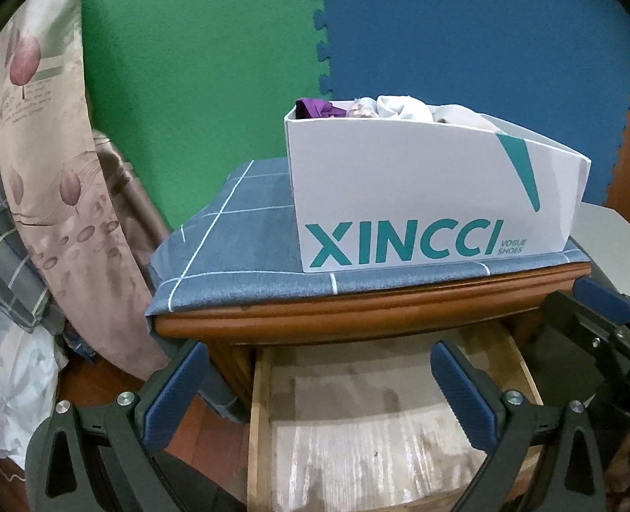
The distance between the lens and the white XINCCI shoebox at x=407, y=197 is 0.167 m.
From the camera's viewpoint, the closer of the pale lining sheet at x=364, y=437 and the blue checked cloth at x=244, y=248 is the blue checked cloth.
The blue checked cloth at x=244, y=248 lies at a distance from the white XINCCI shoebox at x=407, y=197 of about 0.149 m.
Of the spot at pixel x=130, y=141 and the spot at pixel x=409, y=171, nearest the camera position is the spot at pixel x=409, y=171.
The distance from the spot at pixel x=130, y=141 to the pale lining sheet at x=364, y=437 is 0.808 m.
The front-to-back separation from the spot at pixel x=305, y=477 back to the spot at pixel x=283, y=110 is 0.260 m.
